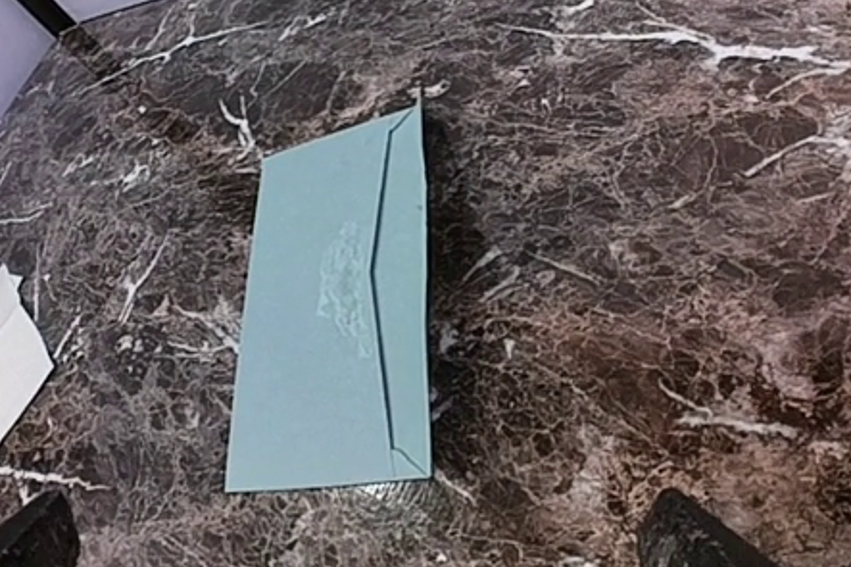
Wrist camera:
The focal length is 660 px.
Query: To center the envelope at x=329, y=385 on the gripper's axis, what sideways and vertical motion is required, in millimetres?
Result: Move the gripper 14 millimetres left and 127 millimetres down.
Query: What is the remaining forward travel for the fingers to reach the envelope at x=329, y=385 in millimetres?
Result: Close to 181 millimetres.
